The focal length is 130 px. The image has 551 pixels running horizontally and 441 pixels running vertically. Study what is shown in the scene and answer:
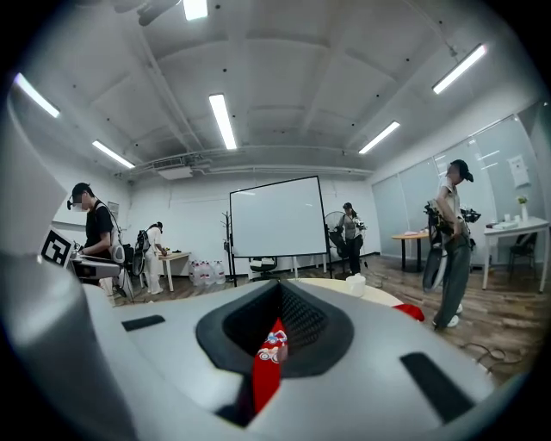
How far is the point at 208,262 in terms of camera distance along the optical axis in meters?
2.883

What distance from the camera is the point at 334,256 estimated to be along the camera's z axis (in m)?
3.575

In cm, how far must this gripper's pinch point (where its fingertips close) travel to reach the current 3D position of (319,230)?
136.7

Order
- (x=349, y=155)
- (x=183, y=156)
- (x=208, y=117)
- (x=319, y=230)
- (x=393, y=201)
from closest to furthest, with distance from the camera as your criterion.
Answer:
(x=319, y=230)
(x=208, y=117)
(x=183, y=156)
(x=393, y=201)
(x=349, y=155)

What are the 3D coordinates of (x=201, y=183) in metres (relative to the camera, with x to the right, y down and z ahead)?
(-2.319, -0.992, 3.378)

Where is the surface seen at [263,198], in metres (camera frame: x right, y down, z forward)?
(-0.206, -0.230, 1.592)

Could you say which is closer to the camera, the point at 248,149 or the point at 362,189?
the point at 248,149

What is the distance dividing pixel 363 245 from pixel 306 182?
3470 mm

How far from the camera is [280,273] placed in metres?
3.261

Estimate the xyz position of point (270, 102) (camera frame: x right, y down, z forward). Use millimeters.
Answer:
(-205, -2412, 2190)

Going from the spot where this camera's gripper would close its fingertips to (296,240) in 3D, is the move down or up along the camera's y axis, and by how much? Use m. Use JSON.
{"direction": "down", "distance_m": 0.218}

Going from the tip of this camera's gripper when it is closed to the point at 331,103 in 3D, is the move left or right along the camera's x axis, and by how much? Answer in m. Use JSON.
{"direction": "right", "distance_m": 1.158}

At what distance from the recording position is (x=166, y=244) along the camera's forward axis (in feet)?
9.690

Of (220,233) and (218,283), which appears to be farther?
(220,233)

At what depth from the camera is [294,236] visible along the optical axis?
1.466 metres

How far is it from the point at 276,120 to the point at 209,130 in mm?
1641

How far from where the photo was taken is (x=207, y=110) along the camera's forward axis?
6.599 ft

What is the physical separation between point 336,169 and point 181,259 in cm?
499.1

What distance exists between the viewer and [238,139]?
3.200 metres

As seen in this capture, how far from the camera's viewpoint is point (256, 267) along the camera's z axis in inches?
98.63

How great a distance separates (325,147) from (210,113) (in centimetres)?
268.6

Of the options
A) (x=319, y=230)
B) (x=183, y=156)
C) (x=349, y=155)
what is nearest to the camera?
(x=319, y=230)

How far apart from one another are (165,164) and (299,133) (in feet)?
11.844

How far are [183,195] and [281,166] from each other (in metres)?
2.911

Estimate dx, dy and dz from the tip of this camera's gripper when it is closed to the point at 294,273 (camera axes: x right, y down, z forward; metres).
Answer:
(0.357, 1.411, 3.084)

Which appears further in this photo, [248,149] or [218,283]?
[248,149]

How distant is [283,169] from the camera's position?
10.694 feet
